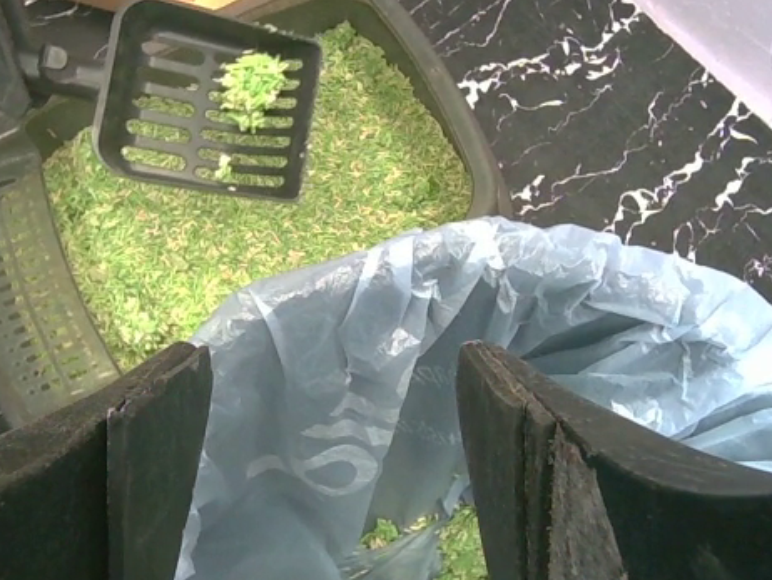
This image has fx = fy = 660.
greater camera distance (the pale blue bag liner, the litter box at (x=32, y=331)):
the litter box
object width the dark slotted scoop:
4in
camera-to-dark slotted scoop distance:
15in
